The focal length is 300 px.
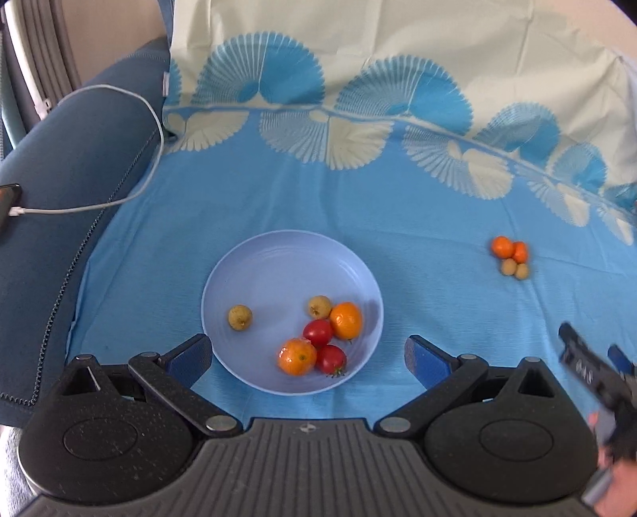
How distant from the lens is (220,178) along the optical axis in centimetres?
42.7

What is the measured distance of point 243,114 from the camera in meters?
0.517

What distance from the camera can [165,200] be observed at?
1.300 feet

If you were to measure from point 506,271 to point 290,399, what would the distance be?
0.348 metres

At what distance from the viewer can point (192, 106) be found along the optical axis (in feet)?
1.591

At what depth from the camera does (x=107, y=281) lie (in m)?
0.319

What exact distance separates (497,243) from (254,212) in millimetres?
360

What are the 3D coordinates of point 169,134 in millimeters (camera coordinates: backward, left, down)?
(-491, 277, -258)

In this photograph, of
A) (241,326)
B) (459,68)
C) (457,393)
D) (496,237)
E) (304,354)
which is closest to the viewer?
(457,393)

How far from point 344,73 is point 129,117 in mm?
380

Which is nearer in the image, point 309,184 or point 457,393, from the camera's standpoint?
point 457,393

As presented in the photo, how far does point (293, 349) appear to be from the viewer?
10.49 inches

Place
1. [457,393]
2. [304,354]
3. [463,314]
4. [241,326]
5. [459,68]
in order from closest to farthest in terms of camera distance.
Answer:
[457,393] < [304,354] < [241,326] < [463,314] < [459,68]

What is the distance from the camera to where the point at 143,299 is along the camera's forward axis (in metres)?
0.312

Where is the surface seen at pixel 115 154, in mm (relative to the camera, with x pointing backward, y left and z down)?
(-345, 289, -166)

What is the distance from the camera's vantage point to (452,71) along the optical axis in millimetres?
429

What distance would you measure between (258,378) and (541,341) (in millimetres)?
378

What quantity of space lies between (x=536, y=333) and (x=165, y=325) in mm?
482

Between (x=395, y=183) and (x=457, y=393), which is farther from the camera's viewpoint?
(x=395, y=183)

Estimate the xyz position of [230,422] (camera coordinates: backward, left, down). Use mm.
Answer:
(-62, 19, 37)

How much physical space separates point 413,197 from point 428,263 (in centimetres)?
12.2

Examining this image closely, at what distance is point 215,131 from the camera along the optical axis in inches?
19.51
